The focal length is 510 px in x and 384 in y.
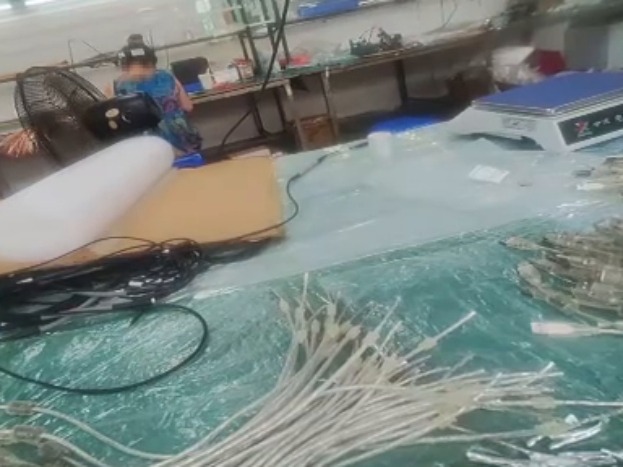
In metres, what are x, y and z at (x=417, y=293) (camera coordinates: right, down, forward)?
(0.108, 0.084, 0.578)

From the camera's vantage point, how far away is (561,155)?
90.3 centimetres

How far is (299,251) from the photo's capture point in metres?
0.71

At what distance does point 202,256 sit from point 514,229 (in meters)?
0.41

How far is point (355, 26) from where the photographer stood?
3.30 metres

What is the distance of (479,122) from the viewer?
42.16 inches

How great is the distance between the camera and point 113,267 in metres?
0.69

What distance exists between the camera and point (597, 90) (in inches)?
39.25

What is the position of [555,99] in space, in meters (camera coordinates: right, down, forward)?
(0.424, -0.320, 0.957)

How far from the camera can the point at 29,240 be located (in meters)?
0.72

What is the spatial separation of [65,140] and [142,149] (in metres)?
0.35

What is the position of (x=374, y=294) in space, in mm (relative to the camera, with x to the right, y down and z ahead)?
(64, 87, 586)

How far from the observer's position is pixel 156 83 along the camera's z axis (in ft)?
7.72

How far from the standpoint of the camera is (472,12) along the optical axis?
11.516ft
